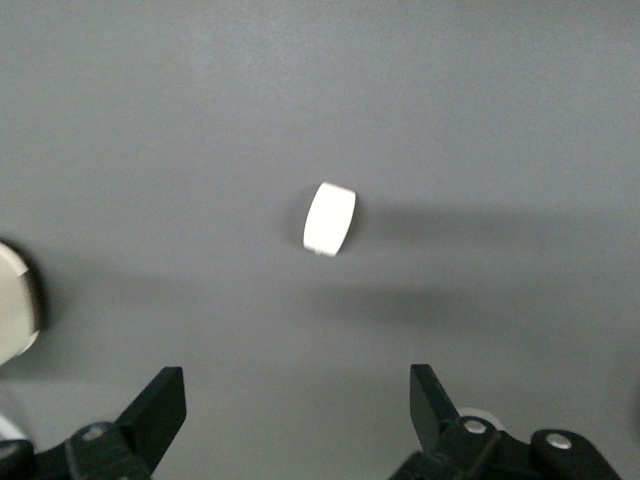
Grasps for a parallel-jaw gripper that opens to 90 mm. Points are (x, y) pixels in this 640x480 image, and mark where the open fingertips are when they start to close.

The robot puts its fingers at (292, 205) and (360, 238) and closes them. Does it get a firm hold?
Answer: Yes

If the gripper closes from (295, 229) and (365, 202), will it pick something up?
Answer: Yes

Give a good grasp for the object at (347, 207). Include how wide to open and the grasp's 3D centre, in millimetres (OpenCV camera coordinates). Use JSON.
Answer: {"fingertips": [[299, 207], [358, 227]], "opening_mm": 58, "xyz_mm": [6, -26, 367]}

